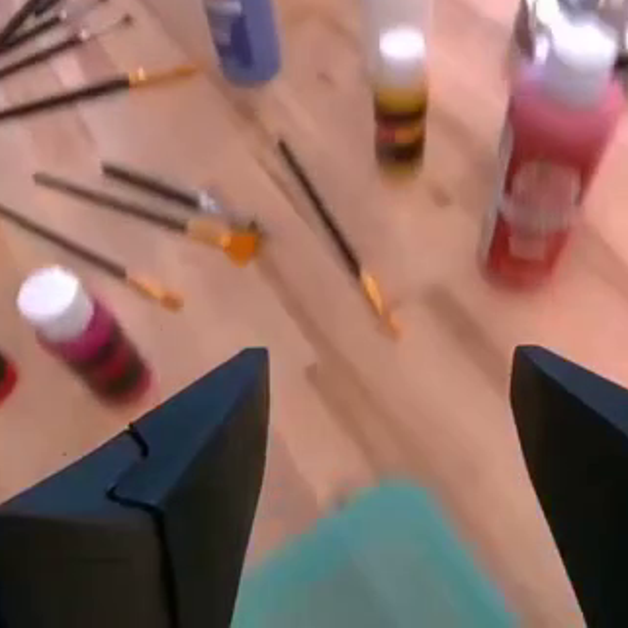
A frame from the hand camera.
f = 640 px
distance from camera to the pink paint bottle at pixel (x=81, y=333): 0.29 meters.
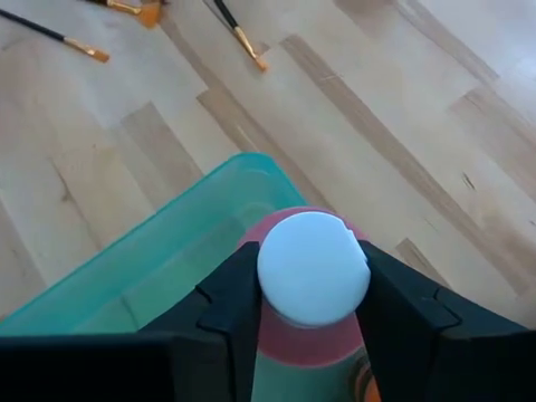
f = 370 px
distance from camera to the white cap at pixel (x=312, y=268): 0.09 meters.
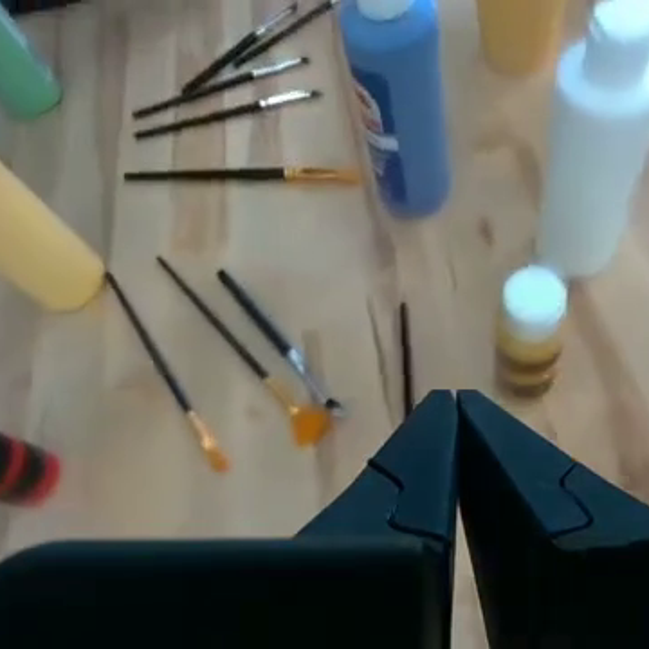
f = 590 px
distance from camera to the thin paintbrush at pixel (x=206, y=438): 0.34 meters.
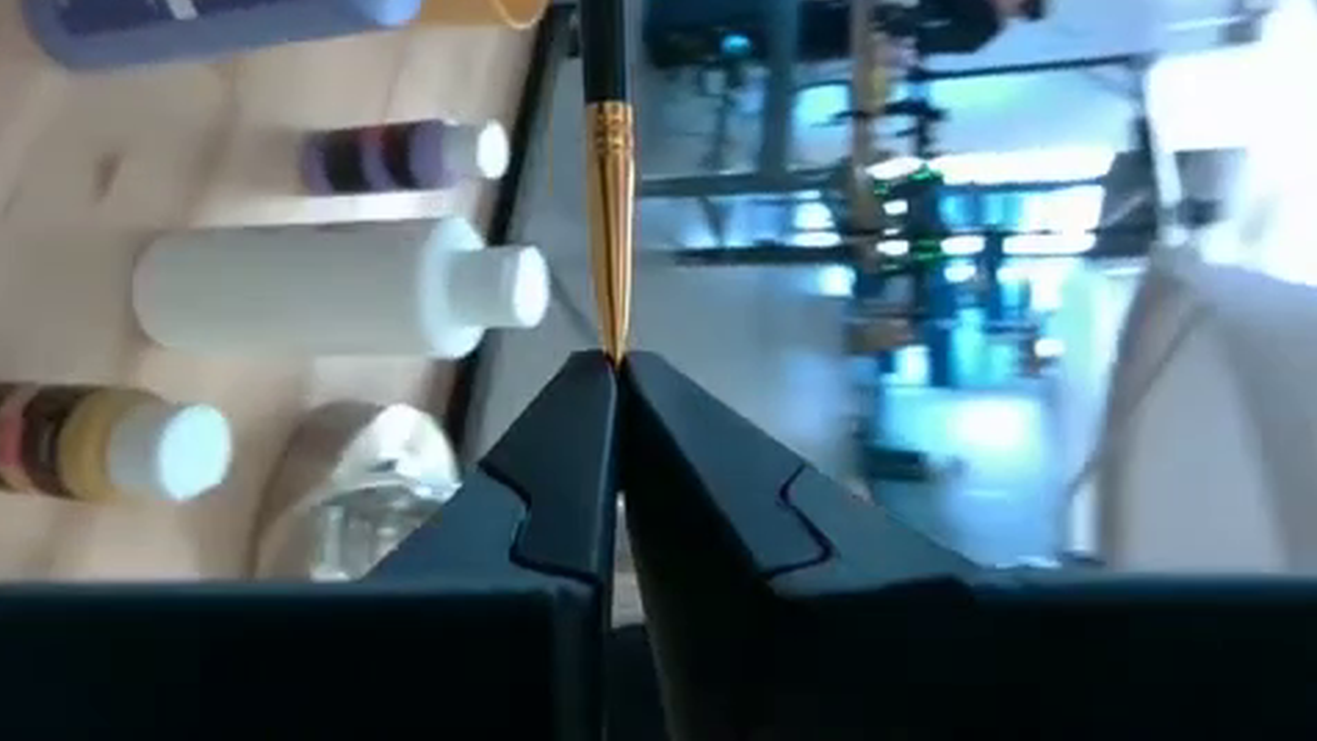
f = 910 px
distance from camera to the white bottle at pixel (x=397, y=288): 0.30 meters.
